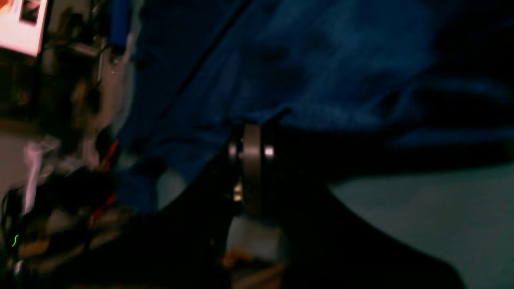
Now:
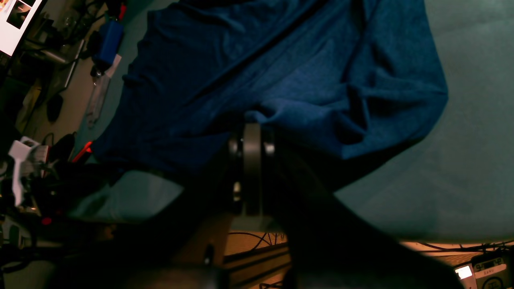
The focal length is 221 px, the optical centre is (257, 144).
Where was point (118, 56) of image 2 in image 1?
[129, 36]
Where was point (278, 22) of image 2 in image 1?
out of view
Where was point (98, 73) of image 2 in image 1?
[115, 59]
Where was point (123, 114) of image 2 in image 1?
[137, 101]
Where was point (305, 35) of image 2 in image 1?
out of view
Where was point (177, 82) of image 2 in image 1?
[180, 52]
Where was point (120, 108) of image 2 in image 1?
[135, 95]
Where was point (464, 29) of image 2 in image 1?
out of view
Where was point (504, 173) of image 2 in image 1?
out of view
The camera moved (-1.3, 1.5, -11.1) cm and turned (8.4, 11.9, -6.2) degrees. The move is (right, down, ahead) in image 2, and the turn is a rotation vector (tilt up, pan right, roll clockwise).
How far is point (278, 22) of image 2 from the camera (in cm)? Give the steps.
In image 1: out of view, so can't triangulate
Estimated depth ≈ 30.7 cm
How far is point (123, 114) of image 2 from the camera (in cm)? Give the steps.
In image 1: (137, 101)
Lens distortion: small
With the camera's turn undone = (137, 101) rotated by (-8.4, -11.9, 6.2) degrees = (78, 113)
Parallax in x = 78 - 123 = -45 px
Pixels from centre = 78 - 257 = -179 px
Depth = (focal length × move right - pixels from centre × move ahead) / parallax = (221 × (-1.3) - (-179) × (-11.1)) / (-45) = (-287.3 - 1986.9) / (-45) = -2274.2 / (-45) = 50.5 cm
